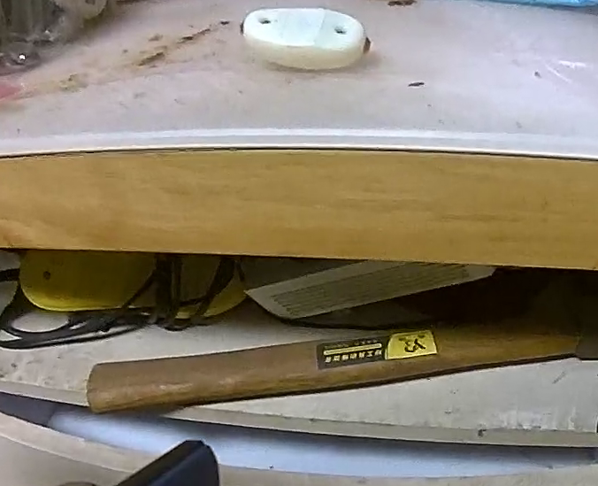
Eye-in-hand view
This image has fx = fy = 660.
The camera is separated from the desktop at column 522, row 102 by 10 inches.
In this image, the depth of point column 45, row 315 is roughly 17 inches.
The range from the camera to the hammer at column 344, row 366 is 14 inches.
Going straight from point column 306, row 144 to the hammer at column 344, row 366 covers 6 inches.
